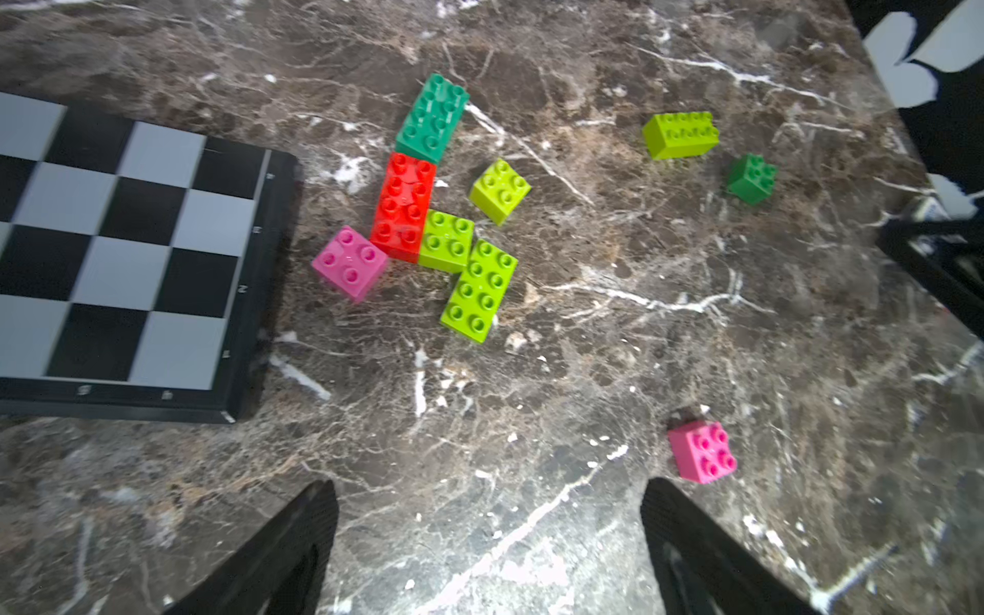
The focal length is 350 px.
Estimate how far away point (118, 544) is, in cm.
16.5
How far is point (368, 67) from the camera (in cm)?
26.6
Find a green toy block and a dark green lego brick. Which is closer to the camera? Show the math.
Green toy block: pixel (483, 283), depth: about 23.8 cm
Dark green lego brick: pixel (753, 176), depth: about 32.3 cm
Compare the depths: 23.8 < 32.3
Answer: green toy block
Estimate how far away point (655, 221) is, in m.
0.306
